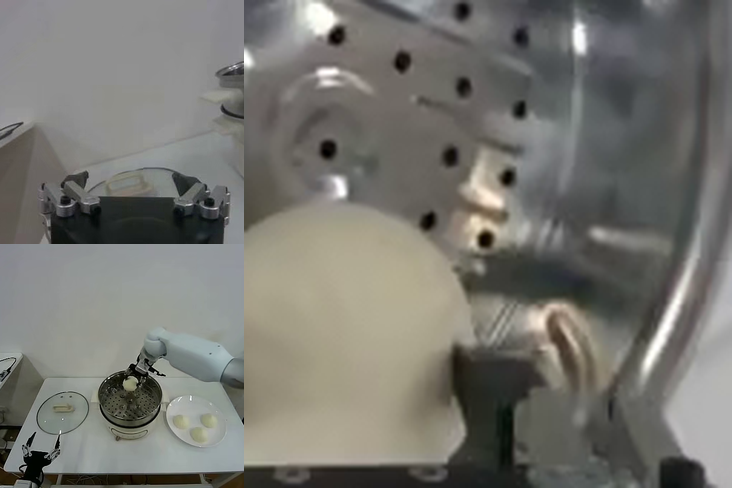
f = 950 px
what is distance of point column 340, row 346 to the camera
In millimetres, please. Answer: 229 mm
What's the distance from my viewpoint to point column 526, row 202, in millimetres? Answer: 334 mm
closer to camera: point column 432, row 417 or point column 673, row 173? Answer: point column 432, row 417
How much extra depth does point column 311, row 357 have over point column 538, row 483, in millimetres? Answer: 69 mm
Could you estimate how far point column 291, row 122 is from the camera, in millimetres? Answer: 283 mm
